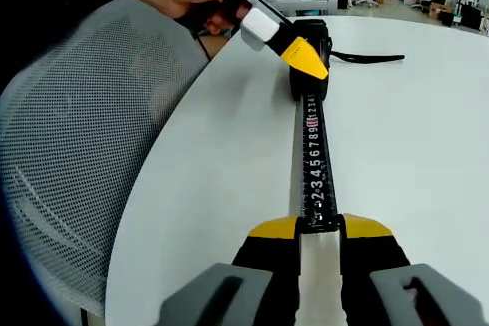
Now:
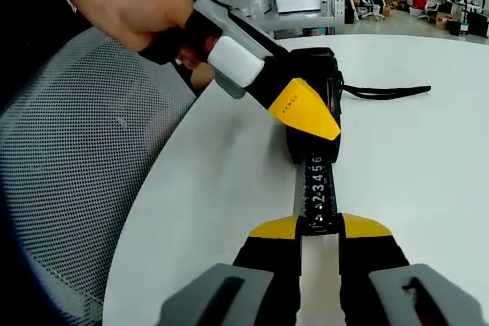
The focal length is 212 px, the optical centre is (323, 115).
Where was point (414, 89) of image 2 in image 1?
[390, 58]
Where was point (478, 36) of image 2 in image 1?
[471, 28]
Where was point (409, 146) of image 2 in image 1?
[382, 96]
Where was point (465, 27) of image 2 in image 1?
[458, 19]
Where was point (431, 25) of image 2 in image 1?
[424, 14]
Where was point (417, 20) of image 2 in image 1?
[410, 9]
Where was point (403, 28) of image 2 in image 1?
[396, 15]
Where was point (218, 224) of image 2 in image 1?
[234, 143]
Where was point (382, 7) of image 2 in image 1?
out of view
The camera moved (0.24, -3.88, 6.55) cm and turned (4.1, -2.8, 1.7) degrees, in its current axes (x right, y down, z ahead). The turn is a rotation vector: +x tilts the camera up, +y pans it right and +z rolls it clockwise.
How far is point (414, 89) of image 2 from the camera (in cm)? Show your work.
In image 1: (390, 58)
Lens distortion: too large to triangulate
Estimated depth: about 27.0 cm
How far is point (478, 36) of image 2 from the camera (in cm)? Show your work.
In image 1: (471, 28)
Lens distortion: too large to triangulate
Estimated depth: about 342.1 cm
